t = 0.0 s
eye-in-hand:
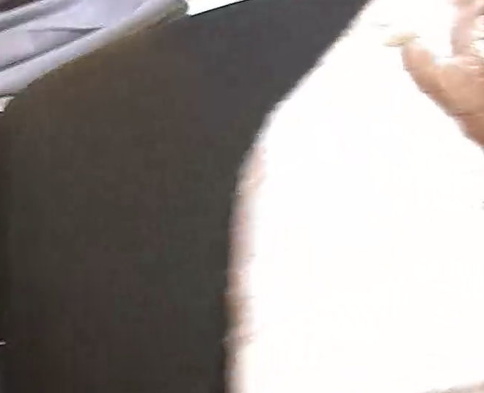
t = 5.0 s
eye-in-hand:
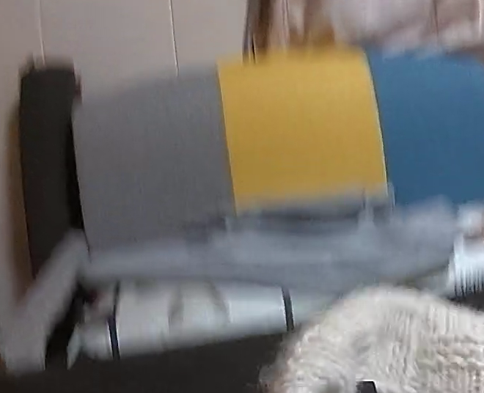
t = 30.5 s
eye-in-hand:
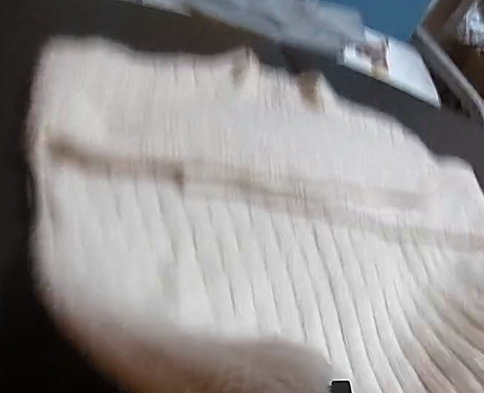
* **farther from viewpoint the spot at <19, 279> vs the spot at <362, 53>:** the spot at <362, 53>
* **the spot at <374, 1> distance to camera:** 1222 mm
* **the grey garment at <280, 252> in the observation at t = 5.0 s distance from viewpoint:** 910 mm
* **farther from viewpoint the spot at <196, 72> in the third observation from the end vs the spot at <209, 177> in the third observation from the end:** the spot at <196, 72> in the third observation from the end
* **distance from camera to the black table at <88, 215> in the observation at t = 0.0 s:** 209 mm
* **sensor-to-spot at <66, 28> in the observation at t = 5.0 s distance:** 1237 mm
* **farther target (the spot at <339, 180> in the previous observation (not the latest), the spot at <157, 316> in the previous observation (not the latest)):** the spot at <339, 180> in the previous observation (not the latest)
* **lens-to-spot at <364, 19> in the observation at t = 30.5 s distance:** 1252 mm
